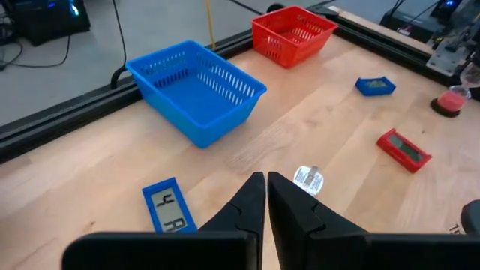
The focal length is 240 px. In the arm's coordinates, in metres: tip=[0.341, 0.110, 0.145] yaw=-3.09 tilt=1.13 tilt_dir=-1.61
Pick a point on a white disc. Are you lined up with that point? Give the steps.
White disc: pixel (307, 180)
Spot straight below the gripper: below the image
Error right in the image ≈ 0.078 m
Error up in the image ≈ 0.083 m
Image right, in the arm's axes = (cos(yaw), sin(yaw)) = (cos(-3.09), sin(-3.09)) = (-0.999, -0.052)
Image up, in the arm's axes = (-sin(yaw), cos(yaw)) = (0.052, -0.999)
Move = error right · image right + error up · image up = 0.078 · (-0.999, -0.052) + 0.083 · (0.052, -0.999) = (-0.074, -0.087) m
New position = tip + move = (0.341, 0.110) + (-0.074, -0.087) = (0.267, 0.023) m
Length of the move = √((-0.074)² + (-0.087)²) = 0.114 m
Lined up (within 0.02 m)? 0.114 ≥ 0.02, so no
